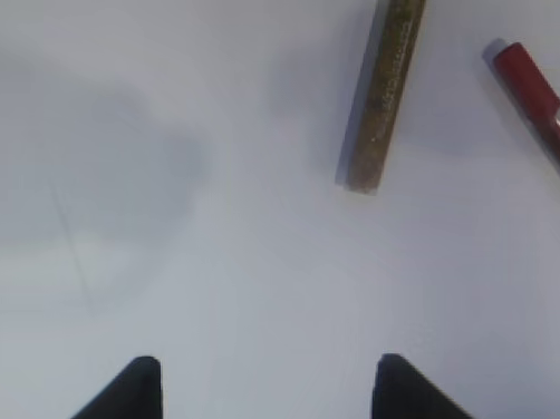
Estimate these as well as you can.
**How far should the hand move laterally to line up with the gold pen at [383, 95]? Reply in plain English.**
Taken left-right from the claw, the gold pen at [383, 95] is located 47 millimetres to the right.

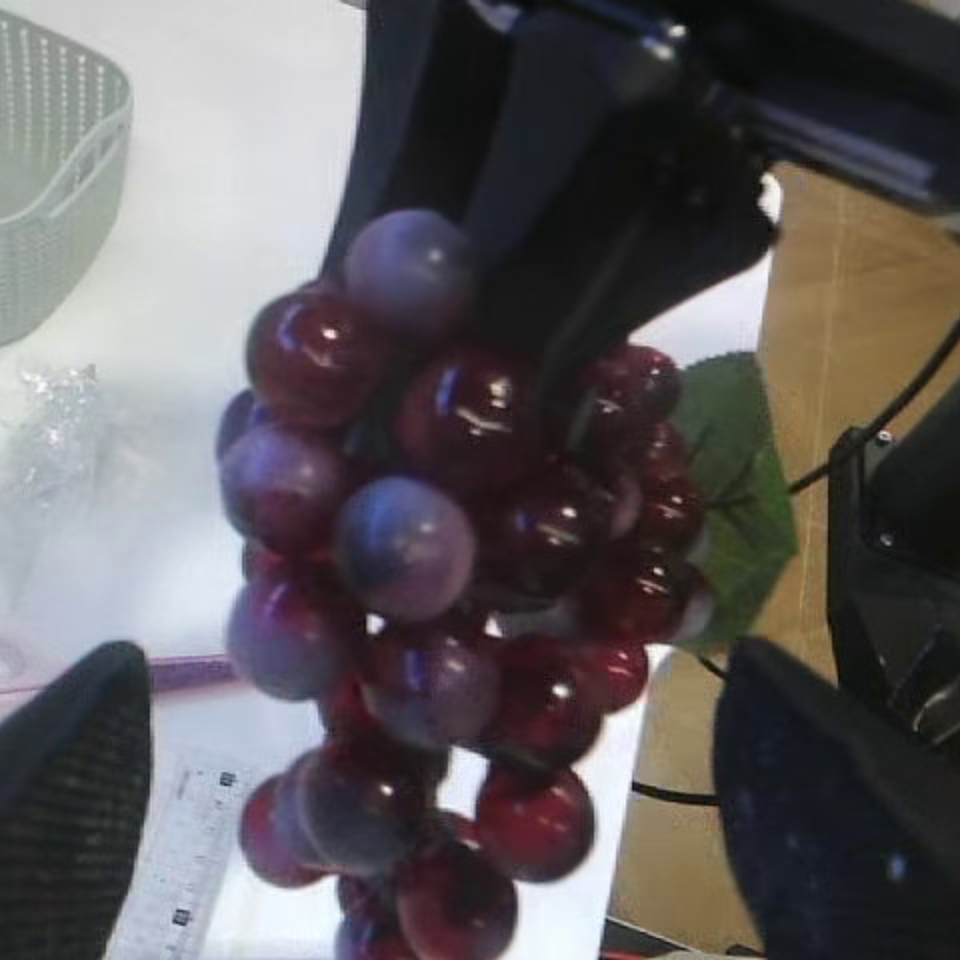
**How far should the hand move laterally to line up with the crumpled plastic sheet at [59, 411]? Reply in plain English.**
Taken left-right from the claw, the crumpled plastic sheet at [59, 411] is located 174 millimetres to the left.

